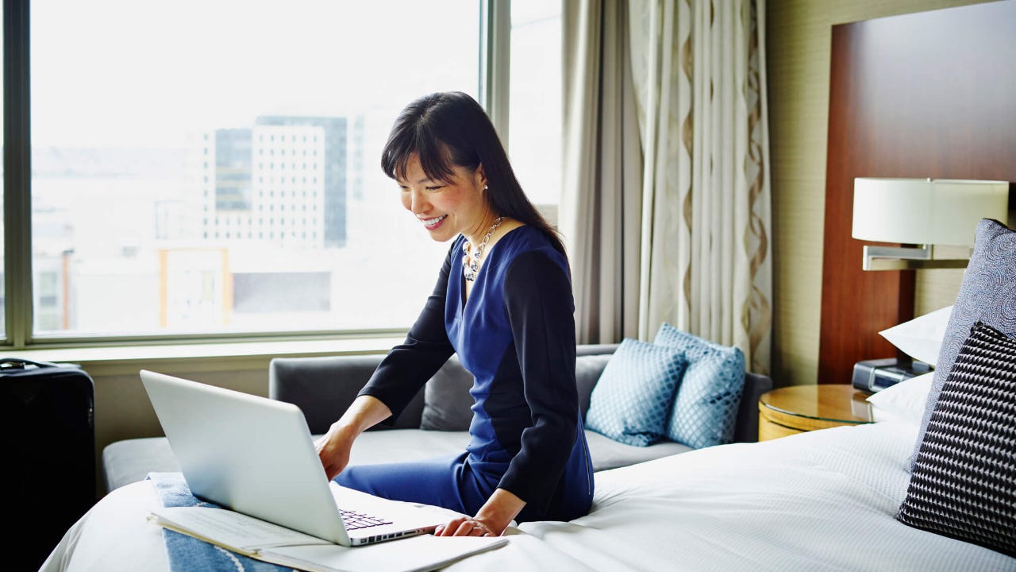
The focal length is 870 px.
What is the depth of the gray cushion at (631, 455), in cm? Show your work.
Edges: (586, 435), (691, 450)
True size ≈ 35.9 cm
Size in pixels = √((691 − 586)² + (450 − 435)²) = 106 px
Distance from the camera = focal length × true size ÷ size in pixels = 870 × 35.9 ÷ 106 = 294.7 cm
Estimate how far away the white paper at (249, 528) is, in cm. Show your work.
Edges: (151, 513), (327, 543)
True size ≈ 25.5 cm
Size in pixels = √((327 − 151)² + (543 − 513)²) = 179 px
Distance from the camera = focal length × true size ÷ size in pixels = 870 × 25.5 ÷ 179 = 123.9 cm
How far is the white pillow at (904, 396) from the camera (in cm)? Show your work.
Edges: (867, 398), (927, 398)
True size ≈ 14.4 cm
Size in pixels = 927 − 867 = 60 px
Distance from the camera = focal length × true size ÷ size in pixels = 870 × 14.4 ÷ 60 = 208.8 cm
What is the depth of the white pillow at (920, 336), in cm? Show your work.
Edges: (879, 332), (940, 350)
True size ≈ 17.1 cm
Size in pixels = √((940 − 879)² + (350 − 332)²) = 64 px
Distance from the camera = focal length × true size ÷ size in pixels = 870 × 17.1 ÷ 64 = 232.5 cm
